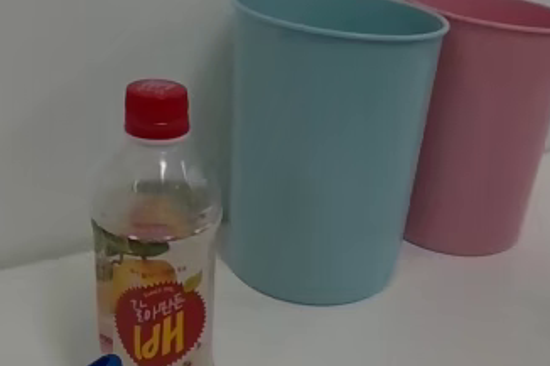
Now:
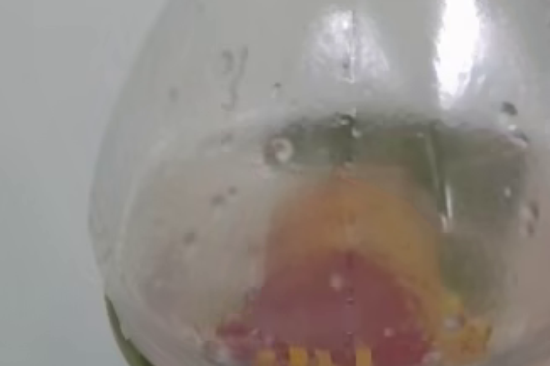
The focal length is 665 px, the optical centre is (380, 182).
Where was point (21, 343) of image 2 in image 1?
out of view
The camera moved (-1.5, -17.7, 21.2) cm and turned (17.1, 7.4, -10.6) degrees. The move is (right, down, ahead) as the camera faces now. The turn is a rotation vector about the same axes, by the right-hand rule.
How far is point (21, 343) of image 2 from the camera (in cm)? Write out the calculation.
In image 1: out of view, so can't triangulate
Depth by eye ≈ 29.9 cm
